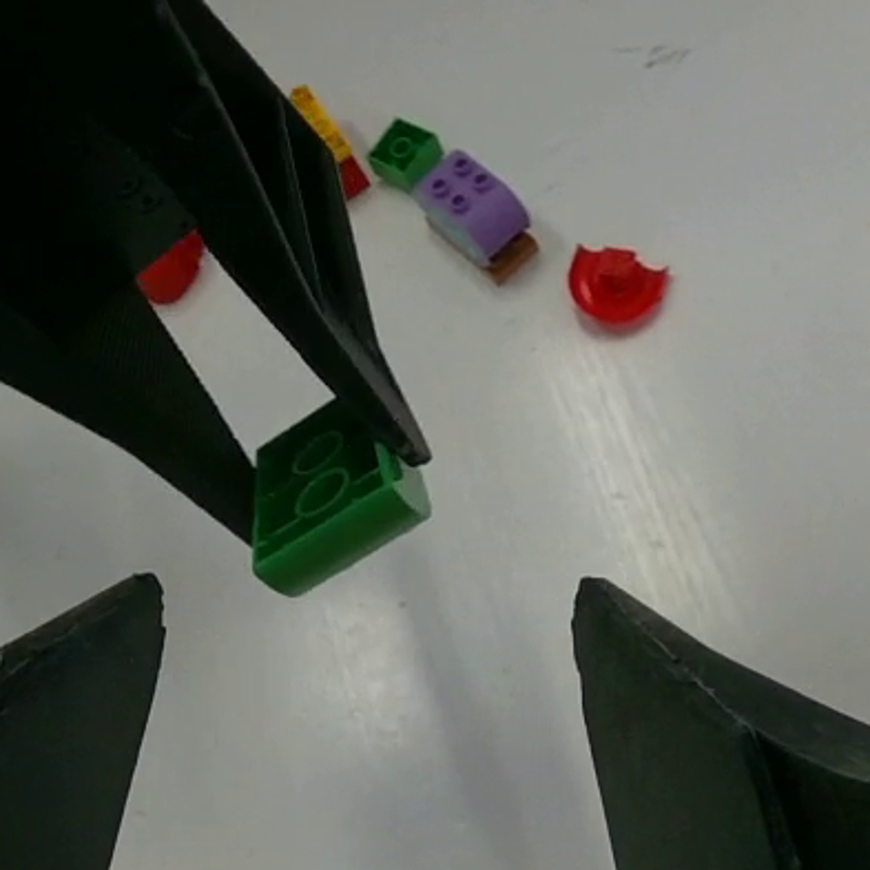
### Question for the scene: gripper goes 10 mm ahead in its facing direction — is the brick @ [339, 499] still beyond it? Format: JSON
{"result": true}

